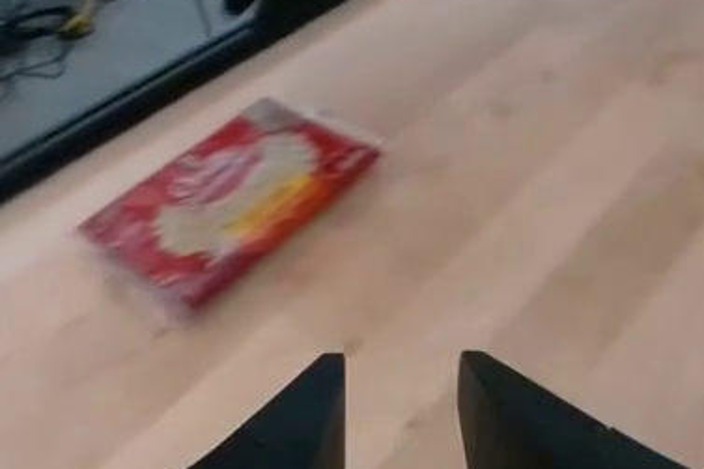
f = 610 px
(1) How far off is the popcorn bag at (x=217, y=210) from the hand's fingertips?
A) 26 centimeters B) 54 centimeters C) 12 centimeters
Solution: A
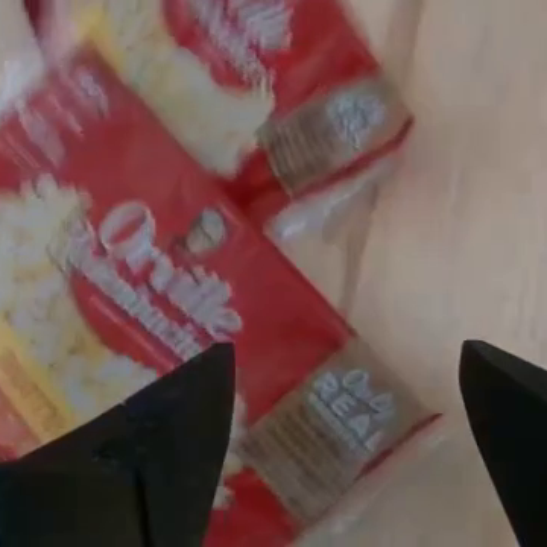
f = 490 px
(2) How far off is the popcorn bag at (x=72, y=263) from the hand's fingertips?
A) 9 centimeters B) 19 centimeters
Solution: A
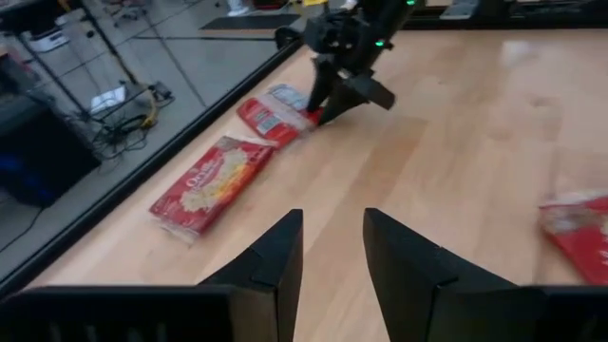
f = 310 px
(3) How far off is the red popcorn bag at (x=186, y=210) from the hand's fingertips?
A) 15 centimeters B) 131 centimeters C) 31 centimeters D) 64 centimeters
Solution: C
